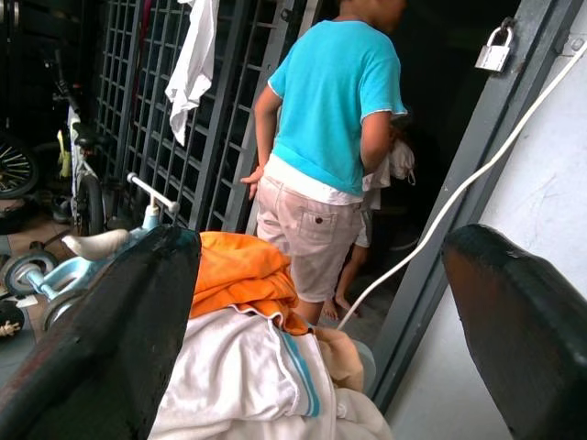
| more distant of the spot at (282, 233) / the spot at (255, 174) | spot at (255, 174) |
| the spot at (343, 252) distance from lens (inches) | 41.2 |
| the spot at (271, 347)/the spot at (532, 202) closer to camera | spot at (271, 347) |
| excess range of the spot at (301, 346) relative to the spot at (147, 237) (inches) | 11.2 |
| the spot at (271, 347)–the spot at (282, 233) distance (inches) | 27.2 |
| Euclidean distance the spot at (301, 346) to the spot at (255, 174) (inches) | 35.2 |
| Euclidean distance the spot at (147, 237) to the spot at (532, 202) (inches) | 32.3 |
